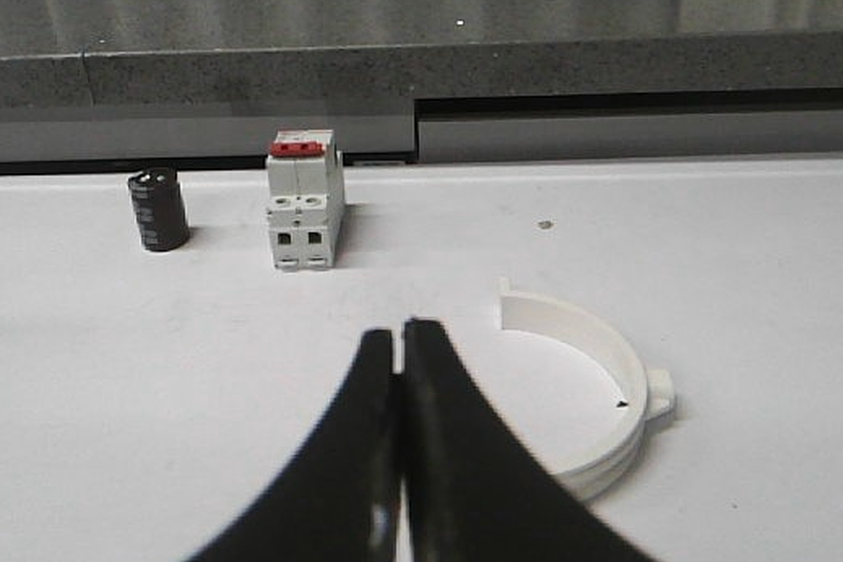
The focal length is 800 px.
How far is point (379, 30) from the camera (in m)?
0.58
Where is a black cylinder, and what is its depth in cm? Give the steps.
Position in the image: (153, 187)
Endpoints: (150, 170), (168, 249)
Apparent size = √((168 − 150)² + (249 − 170)²) = 81 px
Physical size ≈ 5.1 cm
Depth = focal length × physical size / apparent size = 800 × 5.1 / 81 = 50.4 cm
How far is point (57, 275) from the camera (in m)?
0.49
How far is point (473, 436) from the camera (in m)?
0.08
